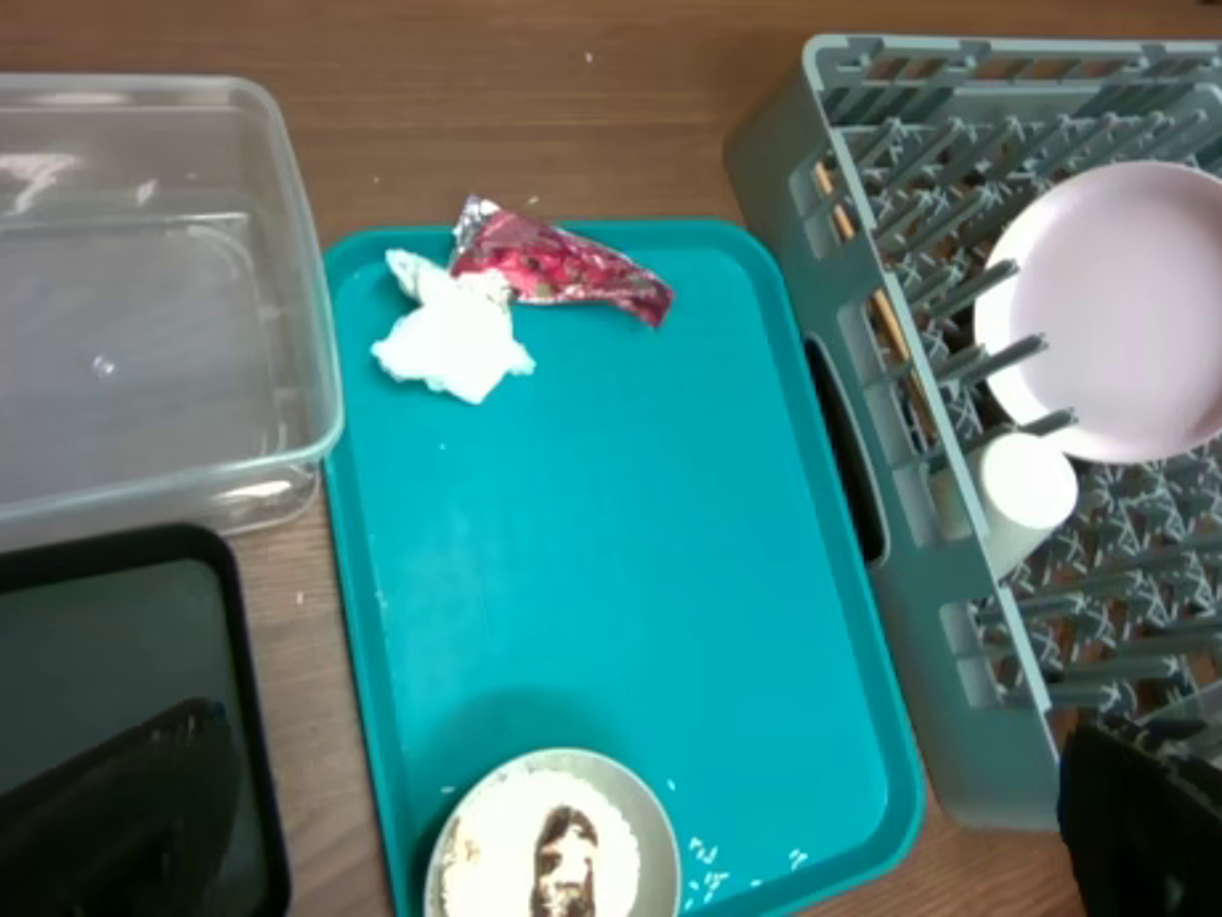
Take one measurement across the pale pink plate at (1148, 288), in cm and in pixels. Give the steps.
Actual size ≈ 18.1 cm
Edge pixels: (1134, 163), (1134, 461)
Size in the image = 461 - 163 = 298 px
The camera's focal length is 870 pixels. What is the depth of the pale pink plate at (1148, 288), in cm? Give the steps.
Distance from the camera = focal length × actual size / size in the image = 870 × 18.1 / 298 = 52.8 cm
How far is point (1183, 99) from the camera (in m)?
0.75
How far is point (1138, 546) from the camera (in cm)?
62.6
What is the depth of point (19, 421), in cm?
41.0
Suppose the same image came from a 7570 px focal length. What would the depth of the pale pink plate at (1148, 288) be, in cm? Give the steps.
Distance from the camera = focal length × actual size / size in the image = 7570 × 18.1 / 298 = 459.8 cm
